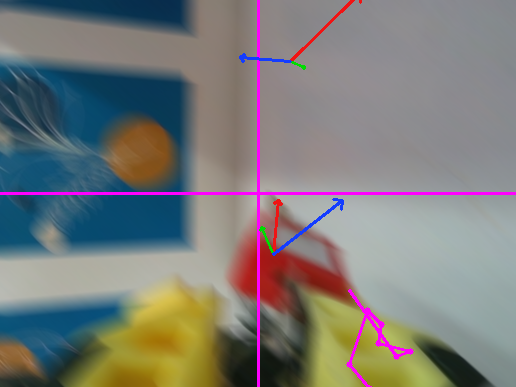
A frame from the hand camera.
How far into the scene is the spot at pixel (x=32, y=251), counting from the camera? 27.0 inches
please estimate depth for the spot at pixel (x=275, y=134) 21.5 inches
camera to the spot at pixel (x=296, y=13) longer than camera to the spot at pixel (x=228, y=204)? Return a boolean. False
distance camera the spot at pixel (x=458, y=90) 8.2 inches
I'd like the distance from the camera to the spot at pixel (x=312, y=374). 2.8 inches
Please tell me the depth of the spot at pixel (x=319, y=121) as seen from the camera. 15.6 inches
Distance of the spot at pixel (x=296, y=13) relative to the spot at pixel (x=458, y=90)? 13.1 inches
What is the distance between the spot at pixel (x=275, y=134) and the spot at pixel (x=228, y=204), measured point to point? 11.9 inches
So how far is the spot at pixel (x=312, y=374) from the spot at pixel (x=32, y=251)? 31.5 inches
